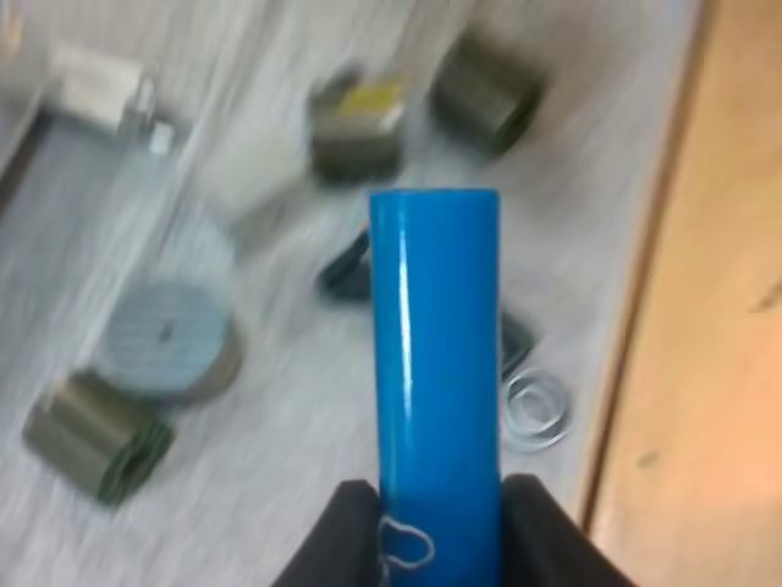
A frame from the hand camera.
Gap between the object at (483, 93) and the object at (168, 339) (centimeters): 12.5 centimetres
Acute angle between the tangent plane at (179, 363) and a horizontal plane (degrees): 3 degrees
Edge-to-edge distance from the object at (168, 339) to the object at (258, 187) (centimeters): 2.4 centimetres
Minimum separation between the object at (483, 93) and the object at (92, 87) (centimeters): 13.1 centimetres
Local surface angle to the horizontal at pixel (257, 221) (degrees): 86 degrees
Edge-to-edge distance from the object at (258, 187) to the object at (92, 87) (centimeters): 4.0 centimetres
